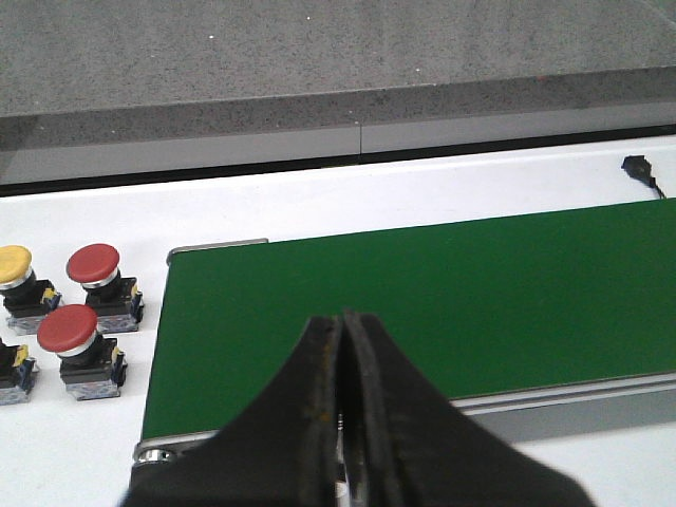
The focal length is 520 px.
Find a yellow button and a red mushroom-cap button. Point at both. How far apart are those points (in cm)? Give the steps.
Yellow button: at (15, 258), depth ≈ 39.9 cm
Red mushroom-cap button: at (92, 263), depth ≈ 39.3 cm
Offset across the image ≈ 6.2 cm
Depth offset = 39.9 - 39.3 = 0.6 cm
Straight-line distance = √(offset across the image² + depth offset²) = √(6.2² + 0.6²) = 6.2 cm
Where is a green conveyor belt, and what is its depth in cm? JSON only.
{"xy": [510, 303], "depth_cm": 35.8}
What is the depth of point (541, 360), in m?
0.325
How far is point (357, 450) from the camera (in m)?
0.094
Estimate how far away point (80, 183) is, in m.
0.580
